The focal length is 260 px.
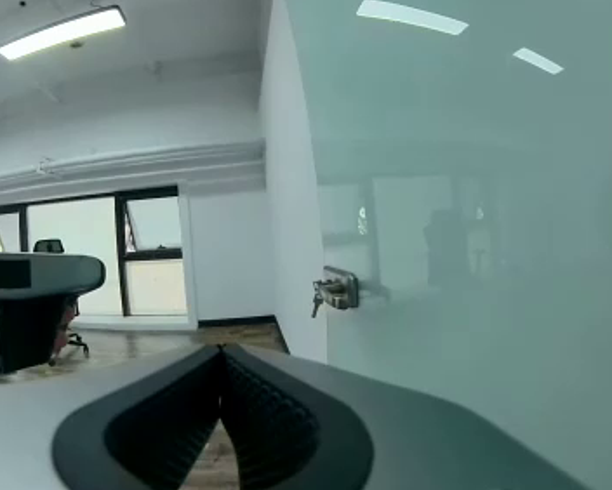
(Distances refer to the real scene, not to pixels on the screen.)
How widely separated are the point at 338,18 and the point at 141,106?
290.1 centimetres

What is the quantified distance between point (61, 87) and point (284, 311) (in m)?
3.74

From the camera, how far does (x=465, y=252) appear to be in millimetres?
291

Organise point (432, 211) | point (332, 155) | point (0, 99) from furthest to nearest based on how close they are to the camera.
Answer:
1. point (0, 99)
2. point (332, 155)
3. point (432, 211)

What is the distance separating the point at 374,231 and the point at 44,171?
121.70 inches

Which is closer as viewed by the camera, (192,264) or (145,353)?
(145,353)

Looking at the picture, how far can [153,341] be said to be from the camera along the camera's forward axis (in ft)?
7.59

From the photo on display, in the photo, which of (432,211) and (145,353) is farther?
(145,353)

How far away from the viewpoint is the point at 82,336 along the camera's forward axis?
2.15 m

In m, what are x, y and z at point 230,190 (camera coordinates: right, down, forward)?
(-0.810, -0.599, 2.742)

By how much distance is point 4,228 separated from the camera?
2095 mm

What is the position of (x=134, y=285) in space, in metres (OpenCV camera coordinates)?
(-2.017, 0.554, 2.709)

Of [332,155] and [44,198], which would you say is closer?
[332,155]

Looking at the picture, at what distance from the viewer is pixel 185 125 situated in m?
2.46

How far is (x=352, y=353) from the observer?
0.61 metres

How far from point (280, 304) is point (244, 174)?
56.70 inches

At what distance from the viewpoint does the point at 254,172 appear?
109.96 inches

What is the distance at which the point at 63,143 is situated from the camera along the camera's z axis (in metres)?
2.06

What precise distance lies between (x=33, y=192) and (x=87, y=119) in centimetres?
123.5

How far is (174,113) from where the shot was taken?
95.23 inches

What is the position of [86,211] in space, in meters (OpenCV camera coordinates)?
(-2.676, -0.369, 2.464)

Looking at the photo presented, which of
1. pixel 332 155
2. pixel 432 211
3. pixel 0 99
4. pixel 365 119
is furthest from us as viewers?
pixel 0 99

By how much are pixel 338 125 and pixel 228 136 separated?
240.4 cm
